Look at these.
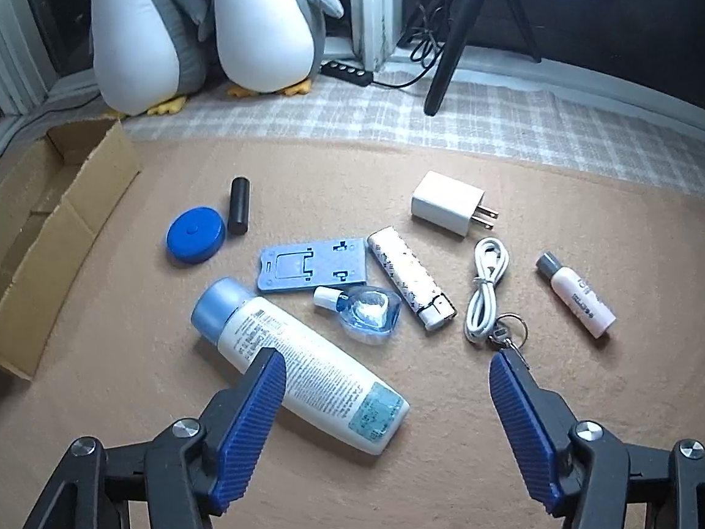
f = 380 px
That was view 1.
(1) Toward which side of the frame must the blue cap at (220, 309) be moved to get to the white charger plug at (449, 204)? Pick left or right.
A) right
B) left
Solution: A
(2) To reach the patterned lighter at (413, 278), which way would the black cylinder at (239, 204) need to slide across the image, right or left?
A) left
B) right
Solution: B
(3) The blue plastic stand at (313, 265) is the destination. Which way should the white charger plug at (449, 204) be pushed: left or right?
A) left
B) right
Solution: A
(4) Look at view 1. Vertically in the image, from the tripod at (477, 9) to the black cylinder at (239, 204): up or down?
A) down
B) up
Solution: A
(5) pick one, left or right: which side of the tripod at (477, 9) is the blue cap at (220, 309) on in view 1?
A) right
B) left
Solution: B
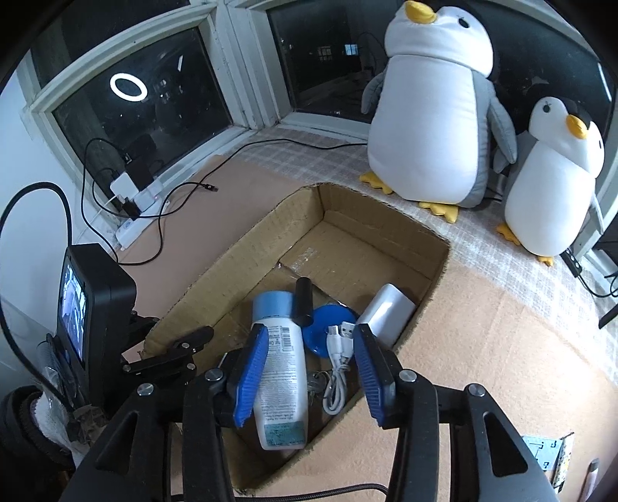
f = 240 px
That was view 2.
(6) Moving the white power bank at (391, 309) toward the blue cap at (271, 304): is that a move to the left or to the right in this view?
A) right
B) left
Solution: B
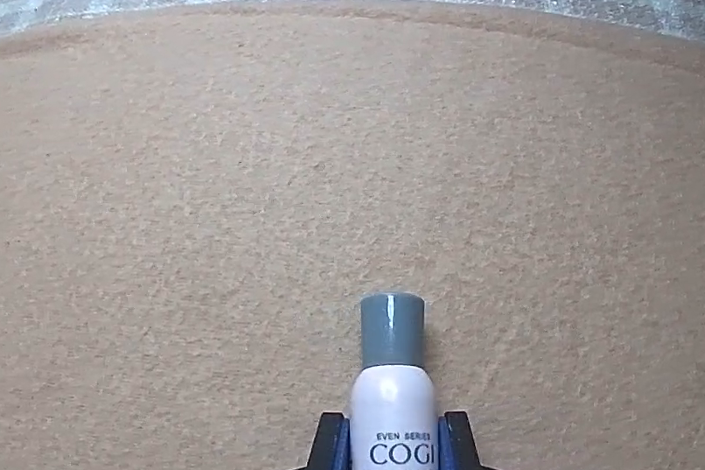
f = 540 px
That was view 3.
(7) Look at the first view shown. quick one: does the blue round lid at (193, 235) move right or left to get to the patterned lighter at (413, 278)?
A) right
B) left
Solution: A
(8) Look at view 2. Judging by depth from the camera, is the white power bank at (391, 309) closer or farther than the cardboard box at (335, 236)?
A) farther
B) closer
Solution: B
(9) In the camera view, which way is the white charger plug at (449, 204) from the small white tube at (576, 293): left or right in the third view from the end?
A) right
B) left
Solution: B
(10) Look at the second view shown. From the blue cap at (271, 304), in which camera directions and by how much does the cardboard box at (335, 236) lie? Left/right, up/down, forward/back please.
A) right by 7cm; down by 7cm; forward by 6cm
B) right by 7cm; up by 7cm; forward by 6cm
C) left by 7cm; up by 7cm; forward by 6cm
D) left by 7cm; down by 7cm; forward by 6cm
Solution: B
